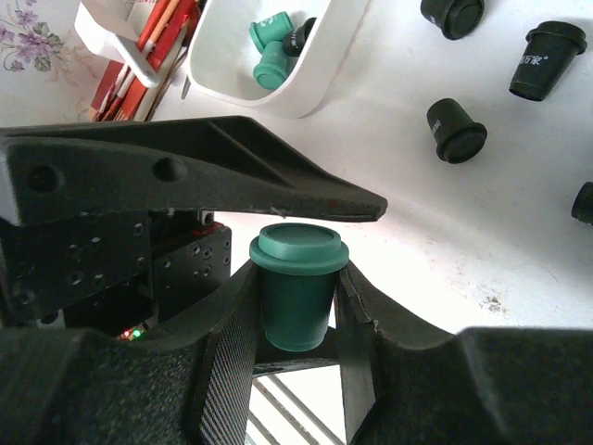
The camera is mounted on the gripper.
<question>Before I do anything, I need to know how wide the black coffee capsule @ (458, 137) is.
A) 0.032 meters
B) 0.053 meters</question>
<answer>A)</answer>
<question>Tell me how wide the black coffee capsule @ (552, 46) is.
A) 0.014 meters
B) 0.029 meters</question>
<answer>B)</answer>
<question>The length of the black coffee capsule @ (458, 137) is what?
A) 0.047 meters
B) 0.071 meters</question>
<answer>A)</answer>
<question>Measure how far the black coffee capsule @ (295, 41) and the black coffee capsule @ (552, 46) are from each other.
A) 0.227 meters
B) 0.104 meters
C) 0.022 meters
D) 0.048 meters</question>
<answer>A)</answer>
